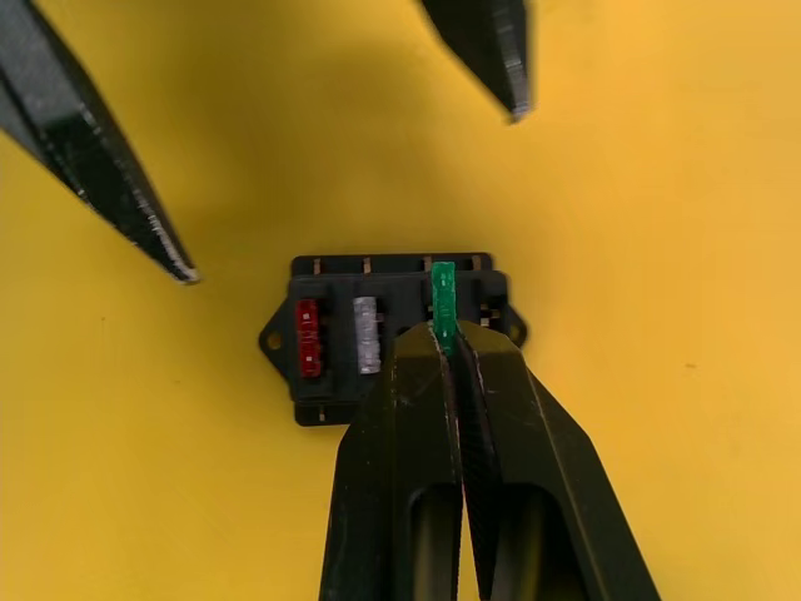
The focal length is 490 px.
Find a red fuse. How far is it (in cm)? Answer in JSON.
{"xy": [307, 319], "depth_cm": 13.4}
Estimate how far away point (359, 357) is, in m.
0.135
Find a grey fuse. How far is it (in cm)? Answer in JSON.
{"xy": [366, 309], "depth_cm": 13.6}
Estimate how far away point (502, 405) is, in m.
0.068
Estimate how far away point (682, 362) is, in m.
0.165
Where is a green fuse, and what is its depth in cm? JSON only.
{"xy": [443, 272], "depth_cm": 10.7}
